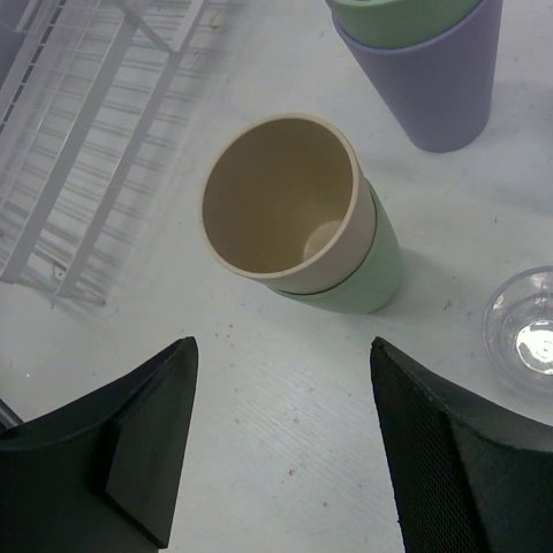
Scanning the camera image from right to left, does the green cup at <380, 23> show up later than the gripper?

no

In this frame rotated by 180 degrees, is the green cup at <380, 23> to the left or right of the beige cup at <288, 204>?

left

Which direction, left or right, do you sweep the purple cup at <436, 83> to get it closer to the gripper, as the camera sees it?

left

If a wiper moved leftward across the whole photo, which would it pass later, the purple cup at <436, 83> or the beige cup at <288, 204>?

the beige cup

